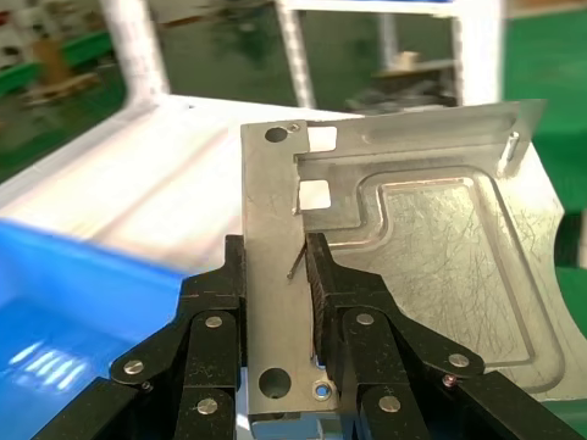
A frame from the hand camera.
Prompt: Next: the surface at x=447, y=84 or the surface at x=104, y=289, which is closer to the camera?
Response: The surface at x=104, y=289 sits closer.

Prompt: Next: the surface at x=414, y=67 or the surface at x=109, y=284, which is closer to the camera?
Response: The surface at x=109, y=284 sits closer.

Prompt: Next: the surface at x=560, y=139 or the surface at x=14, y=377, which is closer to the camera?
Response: The surface at x=14, y=377 sits closer.

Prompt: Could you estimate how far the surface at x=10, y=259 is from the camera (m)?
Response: Approximately 0.384 metres.

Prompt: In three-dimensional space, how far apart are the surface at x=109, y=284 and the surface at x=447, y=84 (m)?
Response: My estimate is 1.536 metres.

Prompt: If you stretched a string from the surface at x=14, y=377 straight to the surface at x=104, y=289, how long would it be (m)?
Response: 0.086 metres or so.

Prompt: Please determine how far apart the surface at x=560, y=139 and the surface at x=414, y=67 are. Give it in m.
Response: My estimate is 0.765 metres.

